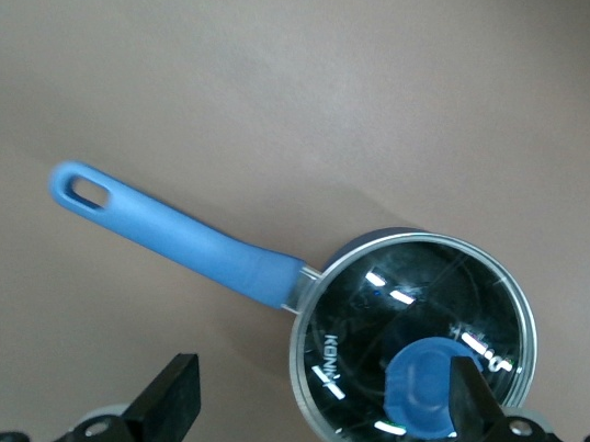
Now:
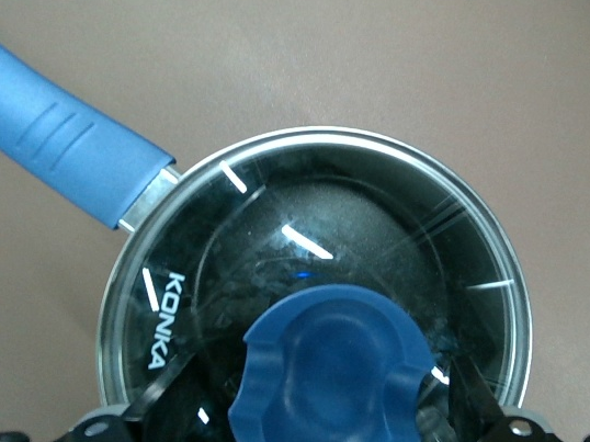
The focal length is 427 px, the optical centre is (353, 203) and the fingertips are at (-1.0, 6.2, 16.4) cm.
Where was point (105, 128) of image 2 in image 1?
[268, 257]
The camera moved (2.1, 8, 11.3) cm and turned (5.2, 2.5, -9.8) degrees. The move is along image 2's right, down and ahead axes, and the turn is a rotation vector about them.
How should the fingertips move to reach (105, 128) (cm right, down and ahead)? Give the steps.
Match in image 1: (268, 257)
Lens distortion: small
Without the rotation = (268, 257) rotated by (-5.2, -2.5, 9.8) degrees = (236, 280)
Disparity in y = 280 - 128 = 152 px
Pixels from centre = 280 - 203 = 77 px
Depth = (focal length * move down - pixels from centre * move ahead) / disparity = (427 * 8 - 77 * 11.3) / 152 = (3416 - 870.1) / 152 = 2545.9 / 152 = 16.7 cm
Right of the camera = (x - centre x) * depth / focal length = (105 - 353) * 16.7 / 427 = -9.7 cm
Down from the camera = (y - centre y) * depth / focal length = (128 - 203) * 16.7 / 427 = -2.9 cm
Offset = (right, down, depth) - fingertips = (-9.7, -2.9, 16.7) - (-1.0, 6.2, 16.4) = (-8.7, -9.1, 0.3) cm
Would the fingertips close on that exact spot? no
